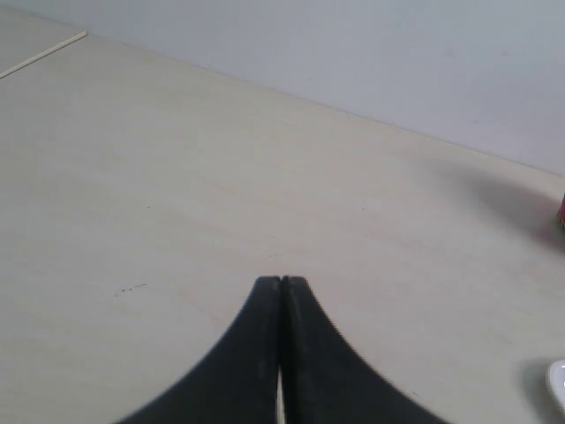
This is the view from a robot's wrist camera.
(1) I'd like the distance from the camera to the spot at pixel (286, 254).
A) 17.7 centimetres B) 38.7 centimetres C) 8.1 centimetres
Solution: B
(2) Need depth of the spot at pixel (48, 49) from the camera.
A) 27.4 centimetres B) 60.0 centimetres C) 40.5 centimetres D) 88.9 centimetres
Solution: B
(3) Depth to the spot at pixel (344, 60), please.
A) 64.0 centimetres B) 33.6 centimetres
Solution: A
(4) Tell me how far into the scene the spot at pixel (399, 326) sits, measured from the camera.
A) 50.9 centimetres B) 24.2 centimetres C) 35.1 centimetres D) 73.7 centimetres
Solution: C
(5) The spot at pixel (493, 238) is how far from the camera?
A) 77.0 centimetres B) 48.9 centimetres
Solution: B
(6) Let me know the depth of the spot at pixel (529, 73).
A) 119.2 centimetres B) 60.8 centimetres
Solution: B
(7) What is the distance between the spot at pixel (286, 254) and the spot at pixel (529, 73), measured point to point?
A) 46.0 centimetres B) 24.2 centimetres C) 87.4 centimetres D) 166.0 centimetres
Solution: A
